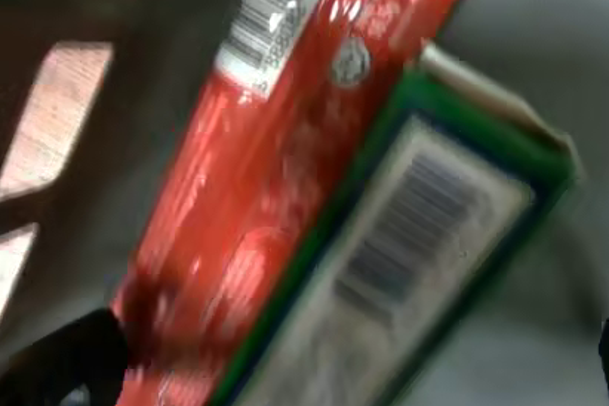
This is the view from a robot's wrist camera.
Camera view: the red packet at column 292, row 147 left or right of the gripper?
The answer is left.
Checking: how far is the red packet at column 292, row 147 from my camera right now (cm)? Round it.
That's 9 cm.
For the hand to aim right at the red packet at column 292, row 147, up or down according to its camera?
Up.
